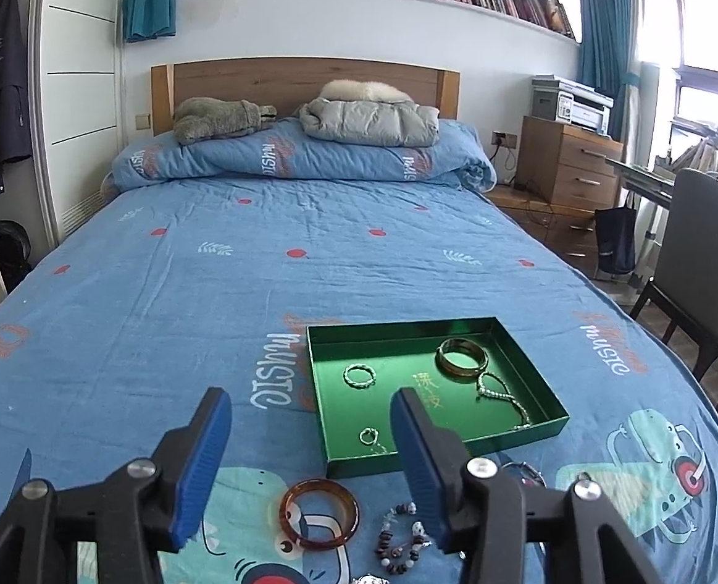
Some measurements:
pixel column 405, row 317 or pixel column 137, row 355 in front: Pixel column 137, row 355.
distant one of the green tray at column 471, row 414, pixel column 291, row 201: Pixel column 291, row 201.
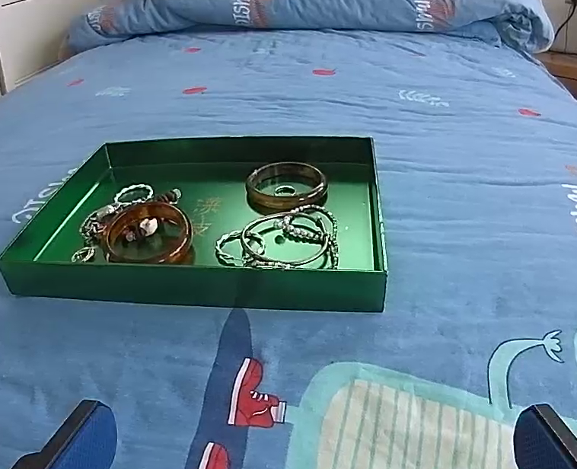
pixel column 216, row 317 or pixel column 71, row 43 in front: Pixel column 216, row 317.
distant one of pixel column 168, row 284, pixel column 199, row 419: Pixel column 168, row 284.
